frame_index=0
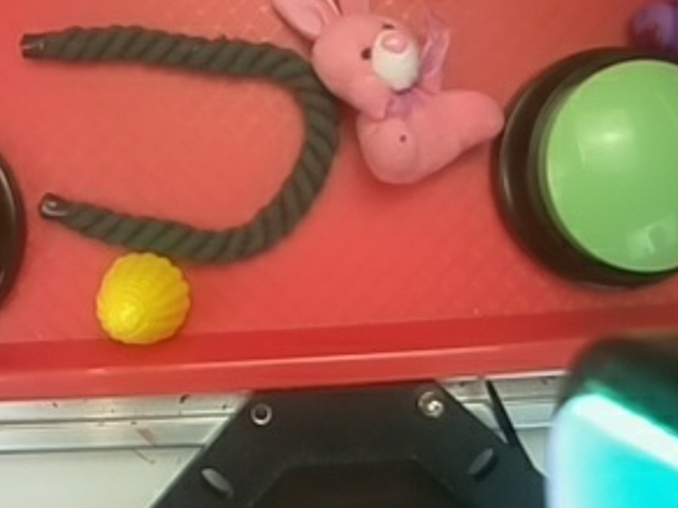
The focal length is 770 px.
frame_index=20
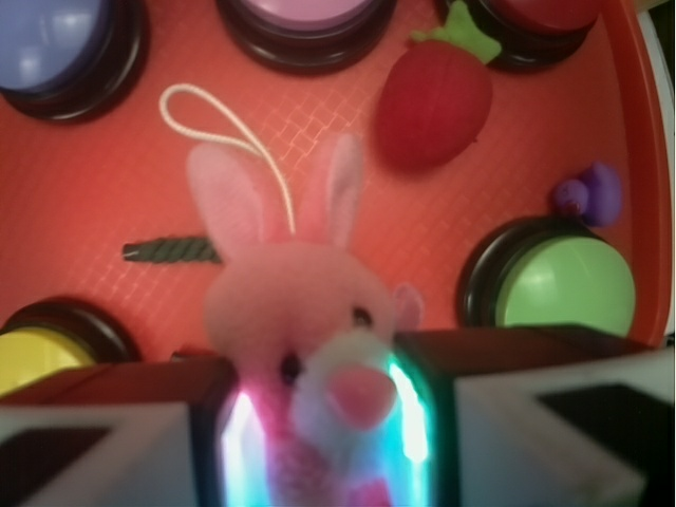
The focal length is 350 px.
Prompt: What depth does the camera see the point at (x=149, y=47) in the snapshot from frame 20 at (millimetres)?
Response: 160 millimetres

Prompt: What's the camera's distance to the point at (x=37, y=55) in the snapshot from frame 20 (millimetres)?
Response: 131 millimetres

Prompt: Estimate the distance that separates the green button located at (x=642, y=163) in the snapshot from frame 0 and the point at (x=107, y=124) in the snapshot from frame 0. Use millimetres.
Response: 185 millimetres

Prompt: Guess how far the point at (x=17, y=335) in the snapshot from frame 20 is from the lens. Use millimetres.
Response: 151 millimetres

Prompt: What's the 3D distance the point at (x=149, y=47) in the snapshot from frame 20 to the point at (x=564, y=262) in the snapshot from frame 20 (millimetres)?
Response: 219 millimetres

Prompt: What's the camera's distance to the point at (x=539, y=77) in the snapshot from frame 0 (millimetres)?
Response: 276 millimetres

